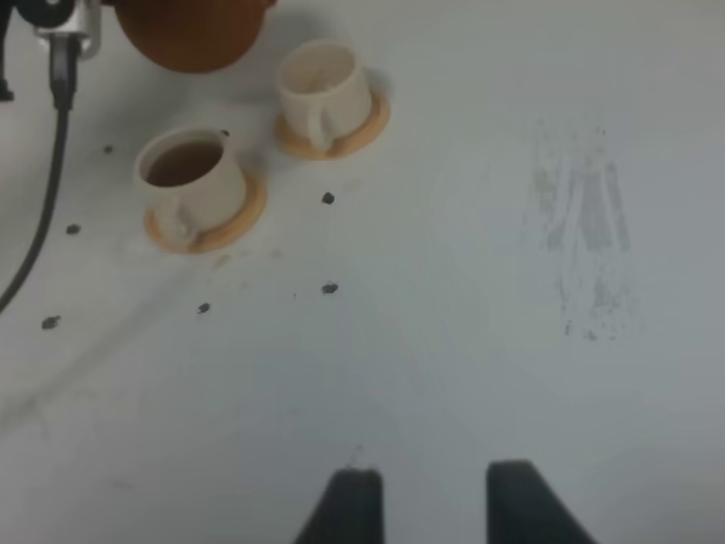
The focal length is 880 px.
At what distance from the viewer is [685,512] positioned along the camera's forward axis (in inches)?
14.35

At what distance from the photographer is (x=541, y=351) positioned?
0.430 meters

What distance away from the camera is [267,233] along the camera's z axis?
20.69 inches

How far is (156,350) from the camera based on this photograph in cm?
48.3

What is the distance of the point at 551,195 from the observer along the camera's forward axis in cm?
49.8

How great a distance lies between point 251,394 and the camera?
45.1 centimetres

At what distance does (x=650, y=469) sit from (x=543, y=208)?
0.167 m

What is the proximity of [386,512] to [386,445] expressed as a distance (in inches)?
1.29

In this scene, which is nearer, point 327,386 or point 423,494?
point 423,494

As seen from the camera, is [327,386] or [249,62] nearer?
[327,386]

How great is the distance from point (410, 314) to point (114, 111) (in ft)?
0.979

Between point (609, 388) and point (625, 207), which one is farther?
point (625, 207)

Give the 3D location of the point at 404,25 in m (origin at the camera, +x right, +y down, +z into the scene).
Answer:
(0.030, -0.175, 0.635)

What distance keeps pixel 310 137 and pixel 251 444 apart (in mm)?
206

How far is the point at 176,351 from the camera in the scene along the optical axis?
0.479 metres

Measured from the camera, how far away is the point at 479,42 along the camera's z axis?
60.6 centimetres

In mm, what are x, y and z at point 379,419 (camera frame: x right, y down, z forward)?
(8, 71, 425)

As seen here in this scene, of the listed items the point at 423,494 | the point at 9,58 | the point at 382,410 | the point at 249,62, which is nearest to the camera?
the point at 423,494

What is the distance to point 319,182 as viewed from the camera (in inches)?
21.51

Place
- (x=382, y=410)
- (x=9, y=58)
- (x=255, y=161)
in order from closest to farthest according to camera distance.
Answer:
(x=382, y=410) → (x=255, y=161) → (x=9, y=58)

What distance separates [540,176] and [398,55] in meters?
0.161

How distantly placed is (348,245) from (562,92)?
0.171 metres

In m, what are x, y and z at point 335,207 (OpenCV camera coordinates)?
(-0.016, -0.039, 0.529)
